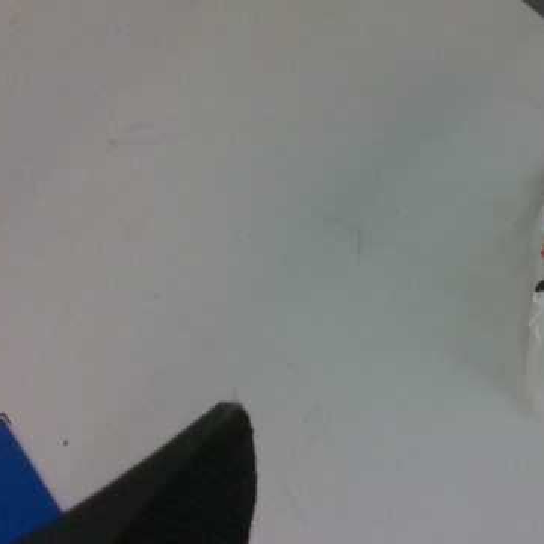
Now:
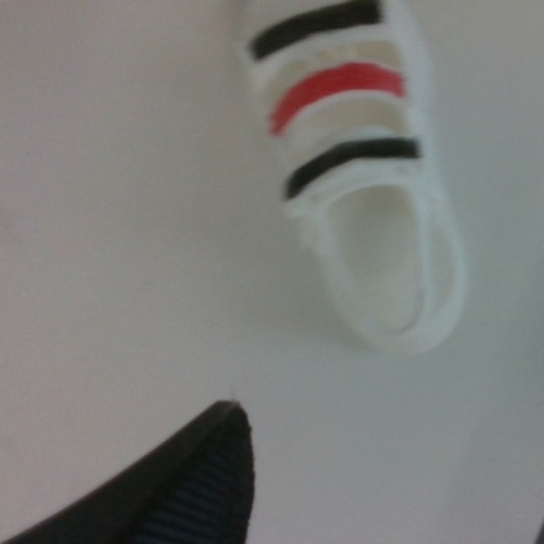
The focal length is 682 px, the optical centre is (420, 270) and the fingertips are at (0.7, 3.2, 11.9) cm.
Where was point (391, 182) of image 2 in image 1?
out of view
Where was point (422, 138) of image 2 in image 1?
out of view
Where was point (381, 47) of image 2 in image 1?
out of view
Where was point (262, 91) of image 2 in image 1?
out of view
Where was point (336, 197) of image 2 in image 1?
out of view
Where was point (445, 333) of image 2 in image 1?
out of view
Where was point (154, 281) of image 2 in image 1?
[423, 311]
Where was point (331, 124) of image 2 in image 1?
out of view
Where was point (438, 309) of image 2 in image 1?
out of view
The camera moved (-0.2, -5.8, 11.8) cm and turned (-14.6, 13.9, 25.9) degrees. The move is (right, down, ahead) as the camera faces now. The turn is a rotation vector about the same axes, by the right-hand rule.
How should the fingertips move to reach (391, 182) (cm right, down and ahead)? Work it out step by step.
Match in image 1: out of view, so can't triangulate
Depth by eye ≈ 21.7 cm
Right of the camera = (x − centre x) × depth ÷ focal length = (391 − 420) × 21.7 ÷ 682 = -0.9 cm
Down from the camera = (y − centre y) × depth ÷ focal length = (182 − 270) × 21.7 ÷ 682 = -2.8 cm
From the fingertips = (right, down, depth) − fingertips = (-0.9, -2.8, 21.7) − (0.7, 3.2, 11.9) = (-1.6, -6.0, 9.8) cm
Is that point where the fingertips would close? no
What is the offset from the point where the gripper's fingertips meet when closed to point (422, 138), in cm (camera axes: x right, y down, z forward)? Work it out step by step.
Match in image 1: out of view, so can't triangulate
Depth by eye ≈ 24.0 cm
Right of the camera = (x − centre x) × depth ÷ focal length = (422 − 420) × 24.0 ÷ 682 = 0.1 cm
Down from the camera = (y − centre y) × depth ÷ focal length = (138 − 270) × 24.0 ÷ 682 = -4.6 cm
From the fingertips = (right, down, depth) − fingertips = (0.1, -4.6, 24.0) − (0.7, 3.2, 11.9) = (-0.6, -7.8, 12.1) cm
Is that point where the fingertips would close? no
